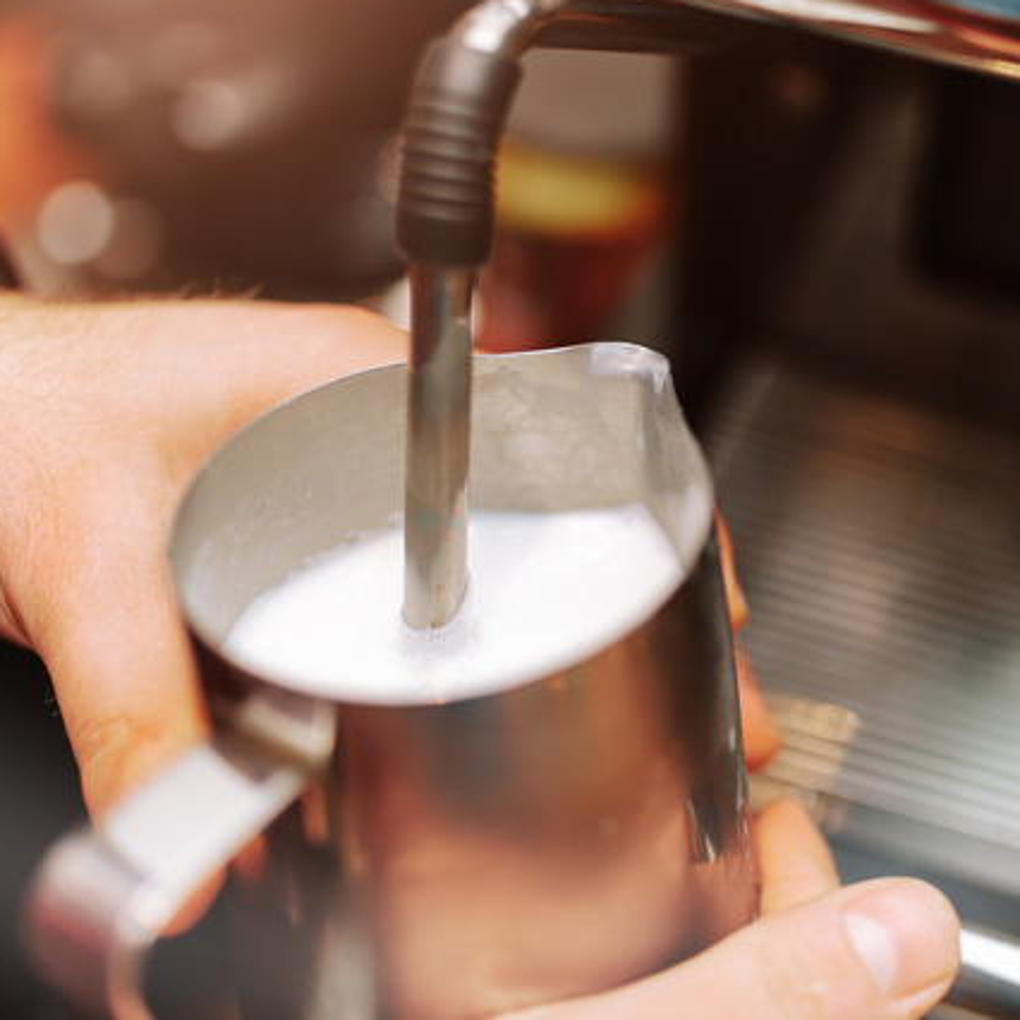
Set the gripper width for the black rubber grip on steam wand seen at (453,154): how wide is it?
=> 0.5 inches.
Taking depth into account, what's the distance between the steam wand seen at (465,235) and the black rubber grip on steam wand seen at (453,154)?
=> 0.5 inches.
